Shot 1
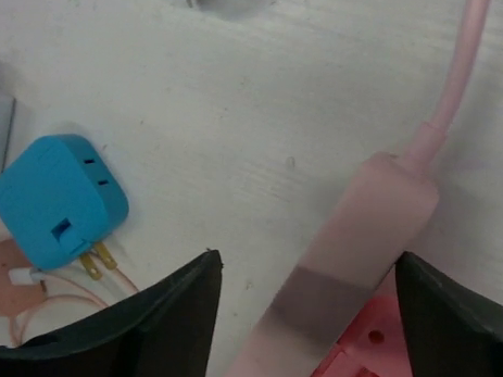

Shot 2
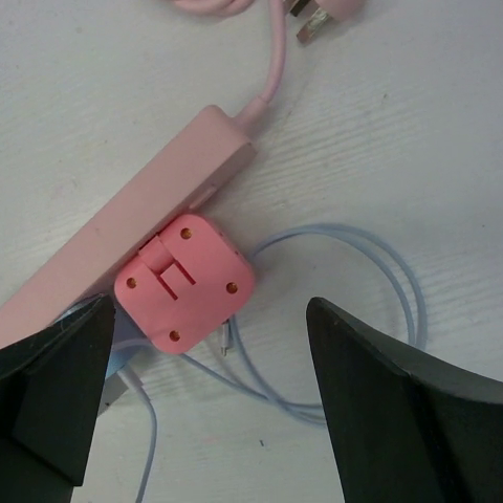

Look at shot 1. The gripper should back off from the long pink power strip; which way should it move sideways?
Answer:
Left.
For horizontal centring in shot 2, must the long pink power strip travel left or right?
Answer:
Right.
